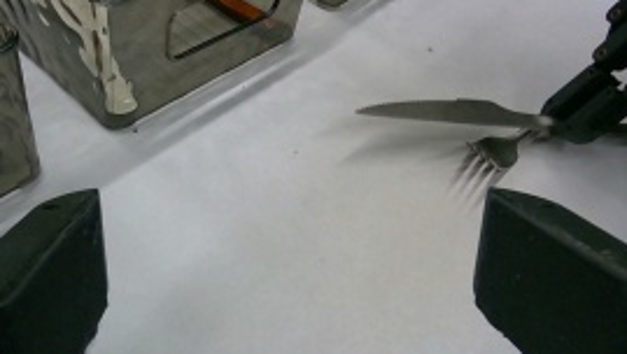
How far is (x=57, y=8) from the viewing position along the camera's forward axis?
0.713ft

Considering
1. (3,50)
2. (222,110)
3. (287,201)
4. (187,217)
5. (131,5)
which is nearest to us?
(3,50)

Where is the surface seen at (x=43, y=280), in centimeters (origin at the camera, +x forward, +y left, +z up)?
(6.7, 3.8, -1.5)

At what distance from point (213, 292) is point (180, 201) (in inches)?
1.95

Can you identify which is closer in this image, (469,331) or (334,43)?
(469,331)

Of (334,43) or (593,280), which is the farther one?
(334,43)

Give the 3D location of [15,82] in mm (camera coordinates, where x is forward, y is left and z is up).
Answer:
(179, 113, 36)

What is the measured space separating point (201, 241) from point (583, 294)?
0.173 m

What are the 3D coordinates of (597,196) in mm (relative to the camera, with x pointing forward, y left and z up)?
(314, -163, -12)

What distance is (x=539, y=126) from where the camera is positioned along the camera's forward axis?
32.5 cm

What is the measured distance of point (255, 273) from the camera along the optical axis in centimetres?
22.3

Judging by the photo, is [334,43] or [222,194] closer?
[222,194]

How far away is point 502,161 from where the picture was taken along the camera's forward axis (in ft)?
1.012

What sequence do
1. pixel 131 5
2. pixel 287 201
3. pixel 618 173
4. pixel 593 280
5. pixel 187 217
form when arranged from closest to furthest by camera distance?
pixel 593 280
pixel 131 5
pixel 187 217
pixel 287 201
pixel 618 173

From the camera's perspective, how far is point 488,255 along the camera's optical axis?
9.9 cm

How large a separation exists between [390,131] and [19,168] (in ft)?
0.656

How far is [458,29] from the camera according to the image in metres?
0.400

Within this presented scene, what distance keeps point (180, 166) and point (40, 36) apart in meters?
0.100

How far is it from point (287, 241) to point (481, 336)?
0.095m

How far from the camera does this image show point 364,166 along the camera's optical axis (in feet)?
0.924

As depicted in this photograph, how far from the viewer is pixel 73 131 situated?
0.804 feet

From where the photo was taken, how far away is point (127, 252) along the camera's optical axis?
212 mm

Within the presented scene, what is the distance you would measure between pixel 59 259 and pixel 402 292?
0.186 m
